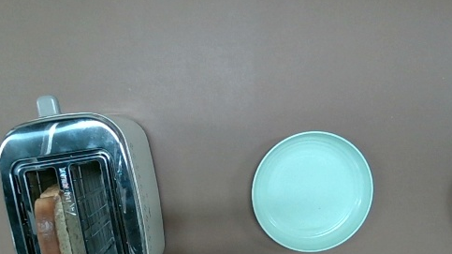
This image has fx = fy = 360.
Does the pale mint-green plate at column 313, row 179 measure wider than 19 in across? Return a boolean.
False

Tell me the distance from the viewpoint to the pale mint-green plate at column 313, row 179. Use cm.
59.8

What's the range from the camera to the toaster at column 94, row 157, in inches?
16.1

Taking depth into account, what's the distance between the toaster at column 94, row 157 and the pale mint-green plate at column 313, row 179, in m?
0.356

